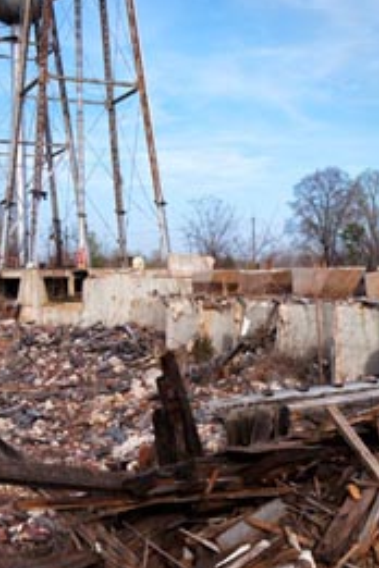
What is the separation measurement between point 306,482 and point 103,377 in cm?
930

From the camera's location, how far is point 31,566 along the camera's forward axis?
14.6 feet

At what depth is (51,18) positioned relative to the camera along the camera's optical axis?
21.9m

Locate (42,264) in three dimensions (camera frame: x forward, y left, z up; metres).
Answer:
(24.87, 4.05, 0.49)

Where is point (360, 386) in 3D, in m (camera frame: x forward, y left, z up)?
(5.52, -1.10, -0.66)

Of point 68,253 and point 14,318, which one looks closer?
point 14,318

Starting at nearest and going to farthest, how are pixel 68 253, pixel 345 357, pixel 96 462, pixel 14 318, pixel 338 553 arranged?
pixel 338 553, pixel 96 462, pixel 345 357, pixel 14 318, pixel 68 253

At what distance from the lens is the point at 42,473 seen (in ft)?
13.5

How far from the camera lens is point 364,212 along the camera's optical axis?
133ft

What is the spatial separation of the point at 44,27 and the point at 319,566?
19564 millimetres

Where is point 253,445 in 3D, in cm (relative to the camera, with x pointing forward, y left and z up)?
(455, -34, -85)

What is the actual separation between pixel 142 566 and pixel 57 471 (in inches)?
25.0

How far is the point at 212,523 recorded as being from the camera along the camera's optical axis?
14.4ft

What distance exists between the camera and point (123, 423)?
10.2 metres

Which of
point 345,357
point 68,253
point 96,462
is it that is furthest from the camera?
point 68,253

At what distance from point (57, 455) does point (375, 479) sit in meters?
5.21

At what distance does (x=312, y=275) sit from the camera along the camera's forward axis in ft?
47.8

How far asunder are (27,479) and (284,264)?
21547 millimetres

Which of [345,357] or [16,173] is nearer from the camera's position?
[345,357]

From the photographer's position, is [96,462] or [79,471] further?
[96,462]

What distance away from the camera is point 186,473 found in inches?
170

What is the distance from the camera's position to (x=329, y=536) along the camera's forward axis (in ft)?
13.5

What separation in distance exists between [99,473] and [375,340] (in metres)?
6.91
